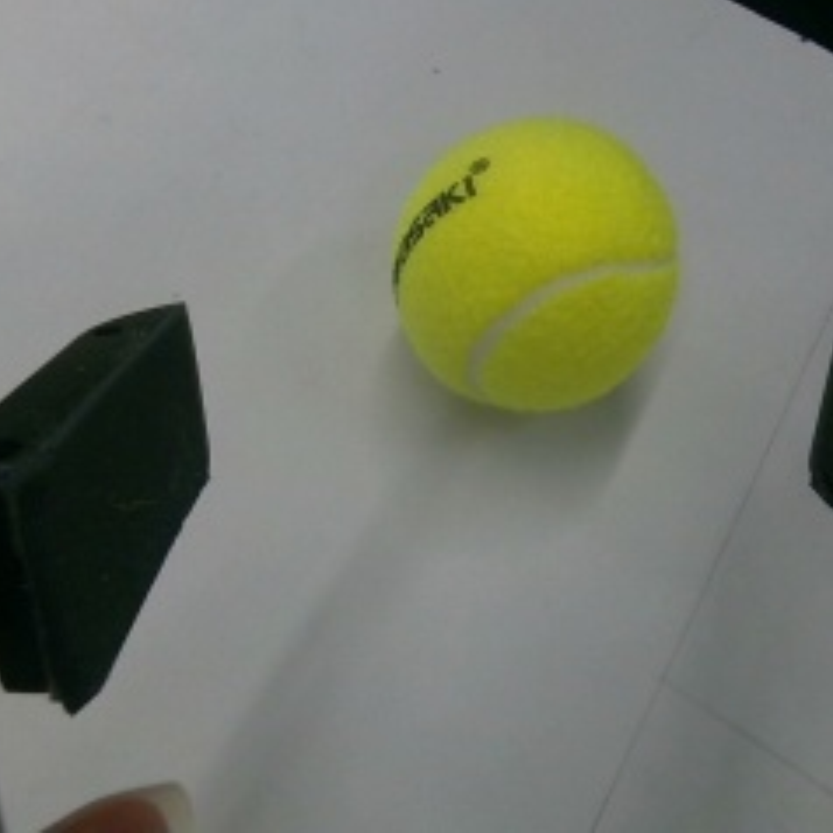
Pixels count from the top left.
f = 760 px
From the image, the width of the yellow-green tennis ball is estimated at 6 cm.
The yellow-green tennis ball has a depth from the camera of 15 cm.
